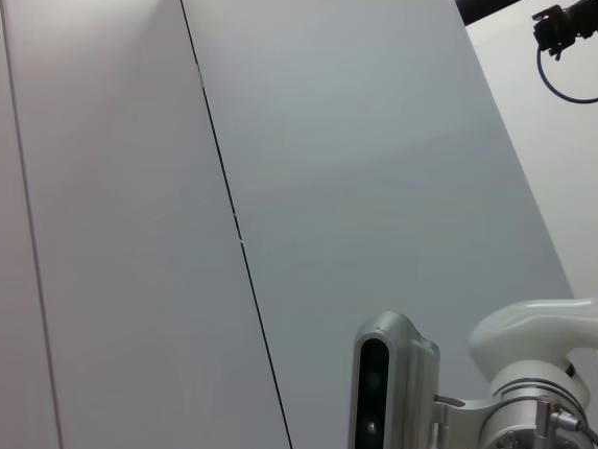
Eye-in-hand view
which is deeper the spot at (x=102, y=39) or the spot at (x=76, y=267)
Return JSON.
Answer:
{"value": "spot at (x=102, y=39)"}
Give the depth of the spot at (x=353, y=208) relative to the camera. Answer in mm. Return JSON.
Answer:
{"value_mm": 864}
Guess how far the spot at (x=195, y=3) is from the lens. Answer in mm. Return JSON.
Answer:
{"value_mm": 991}
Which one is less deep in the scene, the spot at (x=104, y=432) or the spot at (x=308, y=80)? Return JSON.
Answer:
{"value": "spot at (x=104, y=432)"}
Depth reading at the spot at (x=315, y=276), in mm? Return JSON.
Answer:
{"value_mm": 863}
